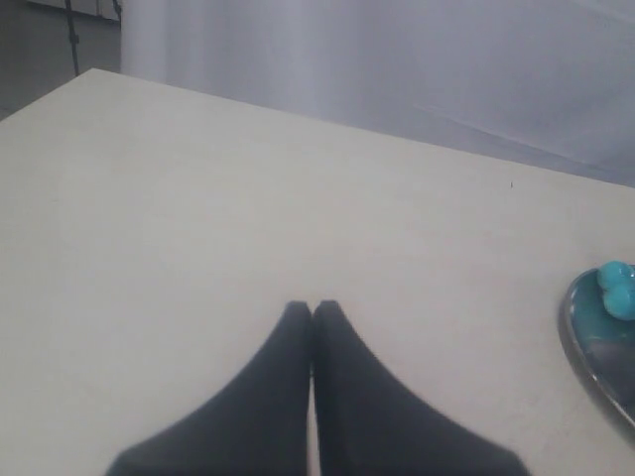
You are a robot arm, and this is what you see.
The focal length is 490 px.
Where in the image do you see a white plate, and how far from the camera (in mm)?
I can't find the white plate in this picture.
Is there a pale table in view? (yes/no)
yes
